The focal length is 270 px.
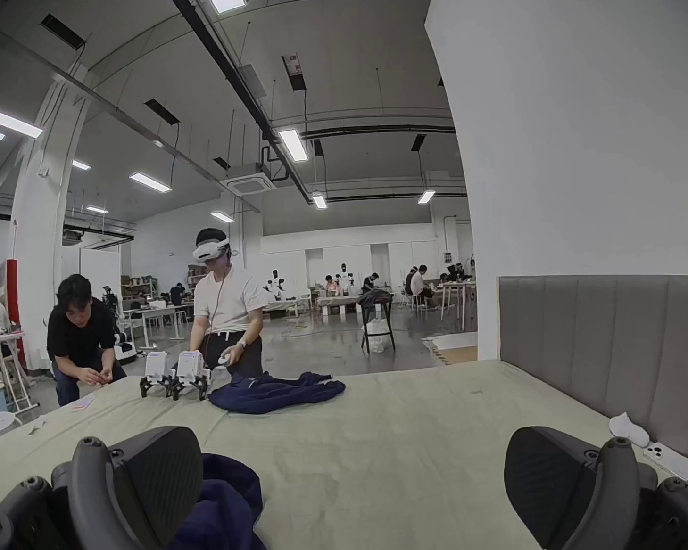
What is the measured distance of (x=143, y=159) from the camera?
5810 millimetres

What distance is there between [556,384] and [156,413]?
1.38 meters

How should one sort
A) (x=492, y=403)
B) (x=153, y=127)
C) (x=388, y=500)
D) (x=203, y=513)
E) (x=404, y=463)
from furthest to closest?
1. (x=153, y=127)
2. (x=492, y=403)
3. (x=404, y=463)
4. (x=388, y=500)
5. (x=203, y=513)

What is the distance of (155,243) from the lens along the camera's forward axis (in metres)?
8.25

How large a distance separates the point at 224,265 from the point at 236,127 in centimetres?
609.1

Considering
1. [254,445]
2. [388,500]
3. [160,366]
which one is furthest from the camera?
[160,366]

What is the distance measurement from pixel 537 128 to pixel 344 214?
7.54m

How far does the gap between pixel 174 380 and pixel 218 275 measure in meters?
0.75

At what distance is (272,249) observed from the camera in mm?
7953

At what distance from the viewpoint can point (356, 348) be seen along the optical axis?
3.58 metres

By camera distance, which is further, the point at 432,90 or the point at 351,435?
the point at 432,90

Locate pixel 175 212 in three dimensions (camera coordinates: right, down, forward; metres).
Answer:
(-6.057, -2.372, 8.364)

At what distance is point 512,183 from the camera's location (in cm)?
105.2

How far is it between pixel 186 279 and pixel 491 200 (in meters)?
9.25

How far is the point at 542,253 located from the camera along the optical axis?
2.885 ft

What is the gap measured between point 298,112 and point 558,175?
642.0 cm

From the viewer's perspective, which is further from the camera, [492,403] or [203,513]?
[492,403]

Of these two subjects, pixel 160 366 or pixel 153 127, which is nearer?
pixel 160 366

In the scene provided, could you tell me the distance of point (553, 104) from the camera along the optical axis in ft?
2.15

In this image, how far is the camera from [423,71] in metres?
4.53

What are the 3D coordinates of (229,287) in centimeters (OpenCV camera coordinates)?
(-67.6, 6.2, 150.1)

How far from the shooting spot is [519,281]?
91.5cm

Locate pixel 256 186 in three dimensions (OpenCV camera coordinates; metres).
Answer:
(-1.972, -2.026, 5.730)
